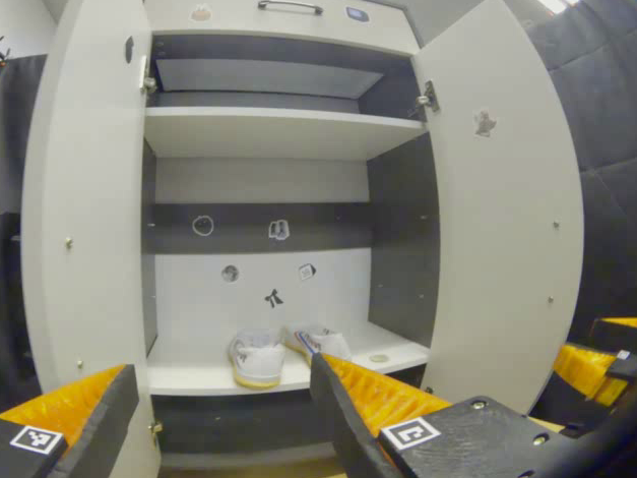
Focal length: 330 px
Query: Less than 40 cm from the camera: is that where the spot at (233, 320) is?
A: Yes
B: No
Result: B
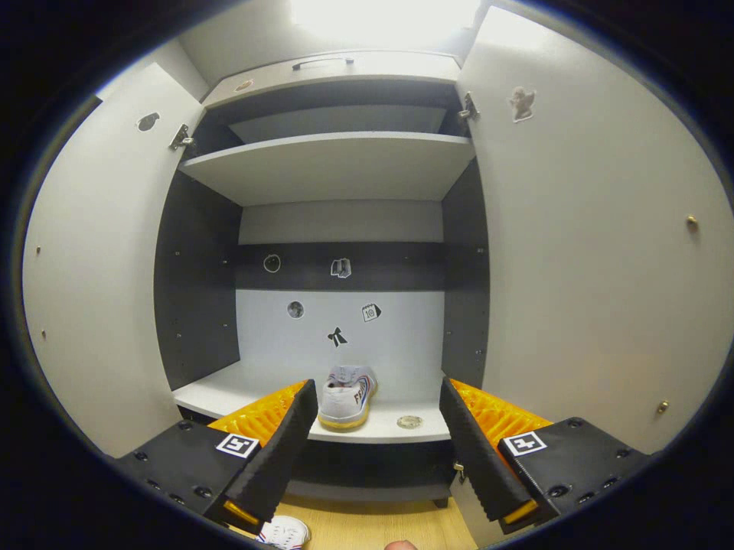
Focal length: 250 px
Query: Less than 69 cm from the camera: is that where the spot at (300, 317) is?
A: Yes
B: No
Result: A
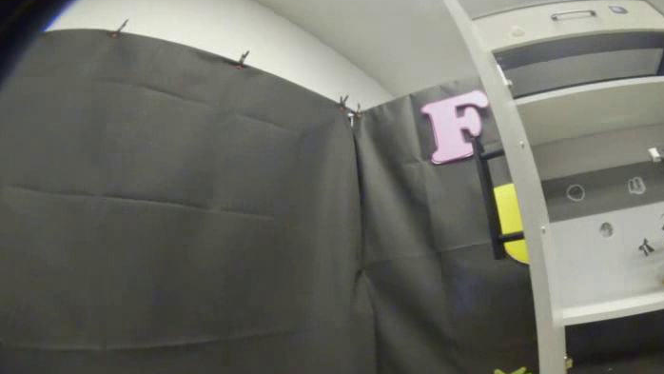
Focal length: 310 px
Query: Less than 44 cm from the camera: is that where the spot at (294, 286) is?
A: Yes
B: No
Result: B
